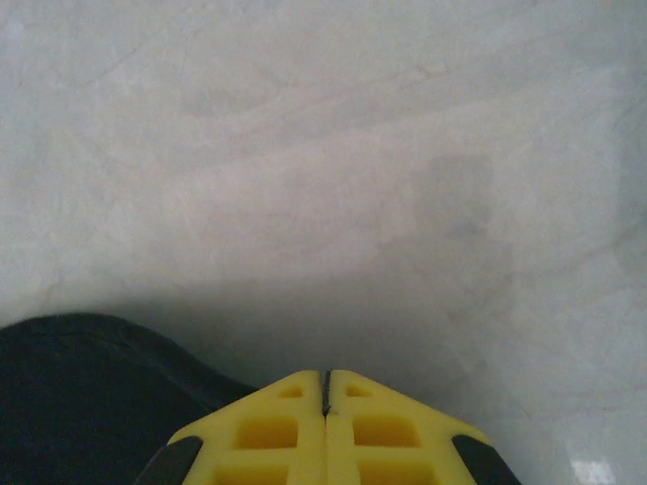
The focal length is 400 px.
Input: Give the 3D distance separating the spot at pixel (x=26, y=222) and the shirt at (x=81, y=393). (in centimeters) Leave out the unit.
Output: 9.7
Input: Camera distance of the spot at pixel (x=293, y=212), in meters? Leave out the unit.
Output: 0.168
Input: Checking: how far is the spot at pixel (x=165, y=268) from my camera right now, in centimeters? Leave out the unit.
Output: 19.2
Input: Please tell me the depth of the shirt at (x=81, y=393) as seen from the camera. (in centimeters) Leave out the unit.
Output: 19.8
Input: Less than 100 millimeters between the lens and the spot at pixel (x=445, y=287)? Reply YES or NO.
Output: NO
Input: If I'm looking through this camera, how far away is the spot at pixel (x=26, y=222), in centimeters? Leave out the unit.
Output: 21.5
